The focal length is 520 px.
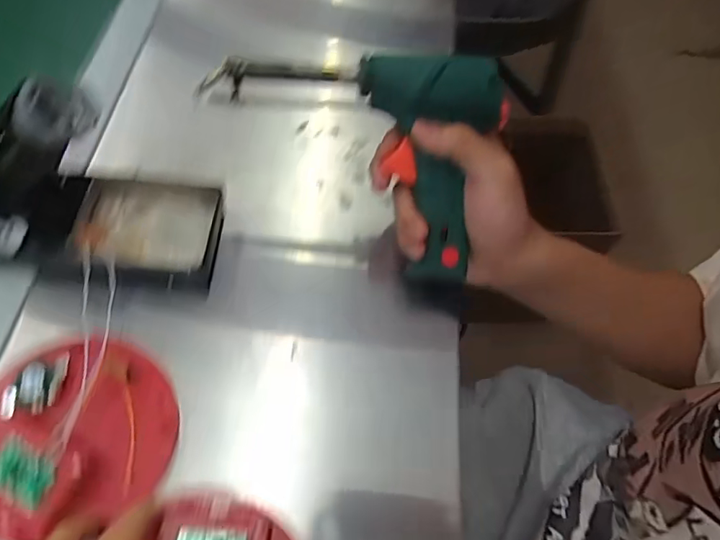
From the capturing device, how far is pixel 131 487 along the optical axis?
0.959 feet

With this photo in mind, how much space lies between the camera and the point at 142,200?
371mm

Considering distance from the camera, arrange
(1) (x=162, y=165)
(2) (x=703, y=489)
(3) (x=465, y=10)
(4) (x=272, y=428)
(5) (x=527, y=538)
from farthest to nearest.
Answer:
1. (3) (x=465, y=10)
2. (4) (x=272, y=428)
3. (1) (x=162, y=165)
4. (5) (x=527, y=538)
5. (2) (x=703, y=489)

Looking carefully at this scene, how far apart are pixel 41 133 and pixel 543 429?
16.19 inches

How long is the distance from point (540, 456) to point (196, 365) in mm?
337

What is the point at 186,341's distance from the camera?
1.704 feet

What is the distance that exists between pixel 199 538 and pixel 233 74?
0.884ft

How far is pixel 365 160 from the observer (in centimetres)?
42.9

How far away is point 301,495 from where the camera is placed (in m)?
0.584

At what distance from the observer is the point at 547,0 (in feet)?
3.249

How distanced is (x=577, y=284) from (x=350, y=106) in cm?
20.4

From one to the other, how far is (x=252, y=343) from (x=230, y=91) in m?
0.286

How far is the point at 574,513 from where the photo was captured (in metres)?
0.388

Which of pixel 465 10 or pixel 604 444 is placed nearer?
pixel 604 444

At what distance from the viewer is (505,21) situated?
0.988 metres

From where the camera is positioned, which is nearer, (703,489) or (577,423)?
(703,489)

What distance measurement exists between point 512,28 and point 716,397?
2.927 feet

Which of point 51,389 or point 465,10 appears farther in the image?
point 465,10

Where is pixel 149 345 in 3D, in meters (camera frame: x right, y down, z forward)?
(-0.211, 0.076, 0.507)

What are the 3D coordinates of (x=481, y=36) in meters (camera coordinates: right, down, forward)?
(0.231, -0.449, 0.997)

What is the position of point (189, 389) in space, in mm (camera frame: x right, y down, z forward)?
(-178, 125, 532)

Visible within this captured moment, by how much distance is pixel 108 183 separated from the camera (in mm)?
365

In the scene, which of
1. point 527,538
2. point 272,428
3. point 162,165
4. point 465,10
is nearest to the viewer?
point 527,538
